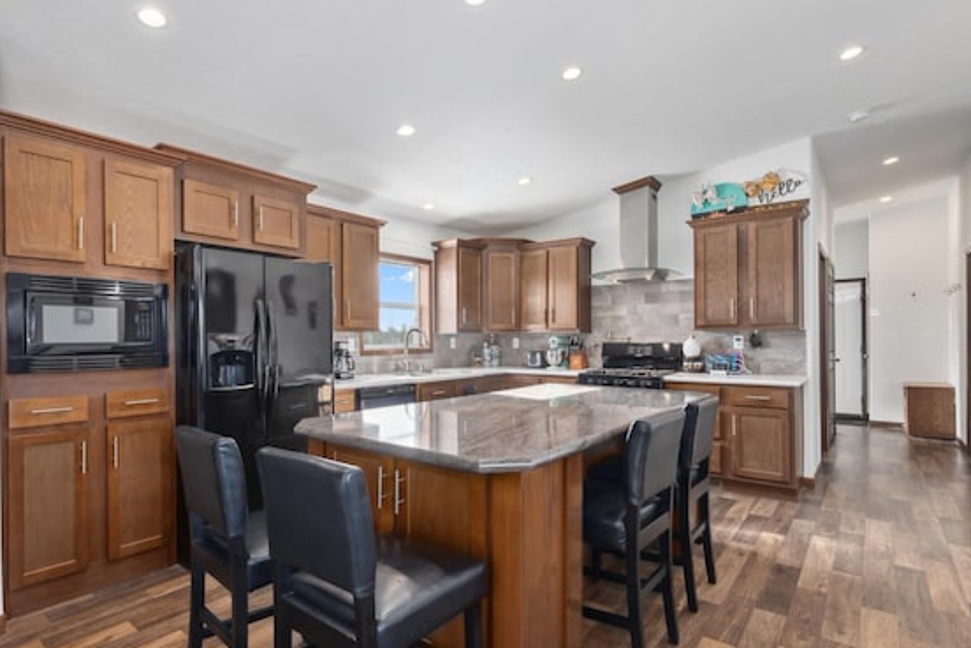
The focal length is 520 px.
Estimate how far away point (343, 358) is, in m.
4.414
